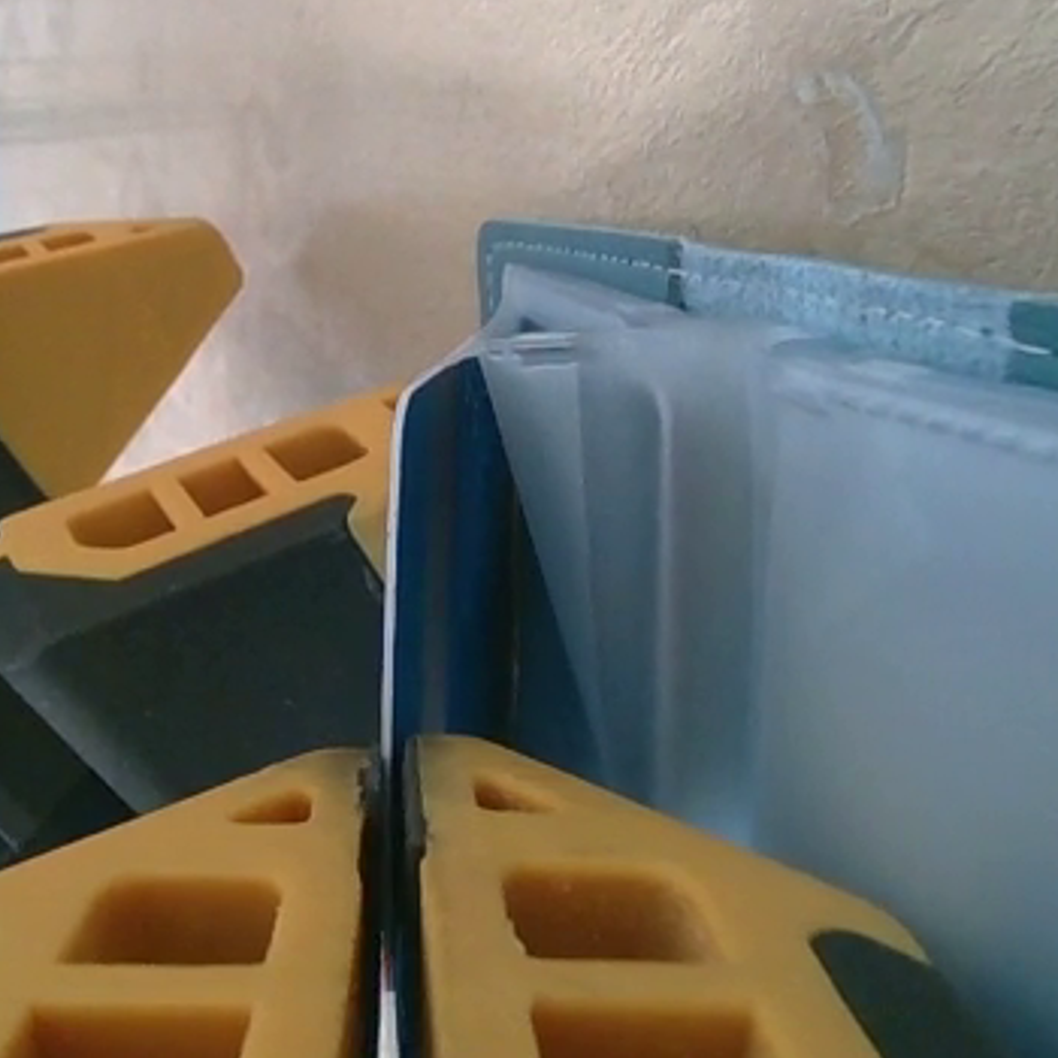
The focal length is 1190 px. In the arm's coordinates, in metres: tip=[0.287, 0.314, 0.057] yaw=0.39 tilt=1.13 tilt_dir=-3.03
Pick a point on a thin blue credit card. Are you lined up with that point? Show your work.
Thin blue credit card: pixel (436, 557)
Spot straight below the gripper: (657, 725)
Offset right in the picture ≈ -0.013 m
Offset up in the picture ≈ 0.014 m
Picture right, in the arm's axes = (cos(yaw), sin(yaw)) = (cos(0.39), sin(0.39)) = (0.925, 0.380)
Picture up, in the arm's axes = (-sin(yaw), cos(yaw)) = (-0.380, 0.925)
Move = offset right × picture right + offset up × picture up = -0.013 × (0.925, 0.380) + 0.014 × (-0.380, 0.925) = (-0.017, 0.008) m
New position = tip + move = (0.287, 0.314) + (-0.017, 0.008) = (0.270, 0.322) m
Distance to move = √((-0.017)² + 0.008²) = 0.019 m
Lined up (within 0.02 m)? 0.019 < 0.02, so yes
